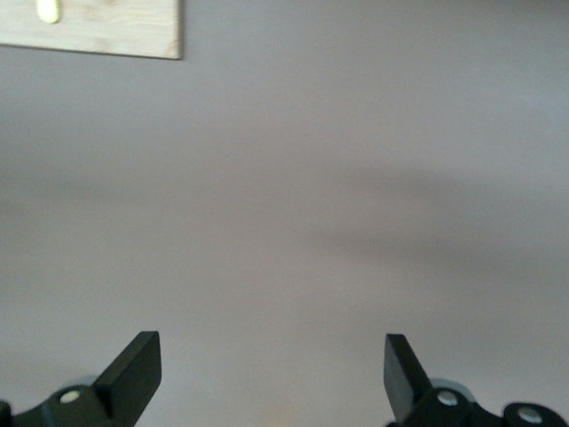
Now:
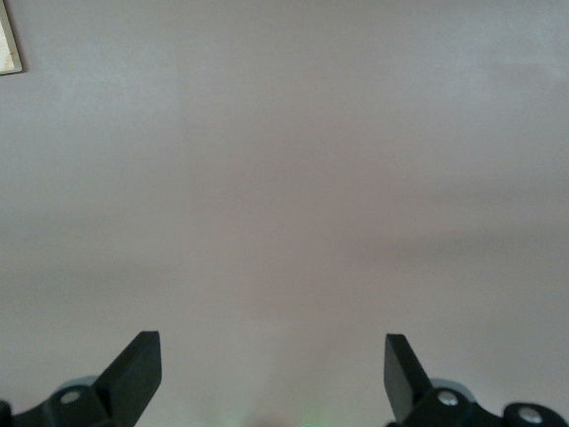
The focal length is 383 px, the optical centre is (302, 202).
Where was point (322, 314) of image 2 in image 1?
hidden
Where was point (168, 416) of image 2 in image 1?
[227, 422]
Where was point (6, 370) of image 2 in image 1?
[80, 347]
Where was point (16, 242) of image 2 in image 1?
[123, 228]
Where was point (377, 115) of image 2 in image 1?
[525, 185]
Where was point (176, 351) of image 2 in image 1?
[254, 365]
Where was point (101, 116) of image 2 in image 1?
[247, 123]
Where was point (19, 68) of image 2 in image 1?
[177, 56]
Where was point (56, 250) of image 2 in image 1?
[162, 245]
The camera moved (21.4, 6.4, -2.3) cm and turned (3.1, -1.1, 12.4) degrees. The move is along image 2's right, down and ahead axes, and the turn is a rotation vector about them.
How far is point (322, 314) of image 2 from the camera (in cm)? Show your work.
Same point in image 1: hidden, so can't triangulate
Depth by eye ≈ 64.7 cm
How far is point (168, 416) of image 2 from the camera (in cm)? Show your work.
Same point in image 1: (227, 422)
Lens distortion: small
Corrected for the turn = (227, 422) rotated by (-3.1, 1.1, -12.4) degrees = (285, 460)
Shift in x = 285 - 168 = 117 px
Pixels from centre = 285 - 302 = -17 px
Depth = (focal length × move right - pixels from centre × move ahead) / shift = (383 × 21.4 - (-17) × (-2.3)) / 117 = (8196.2 - 39.1) / 117 = 8157.1 / 117 = 69.7 cm
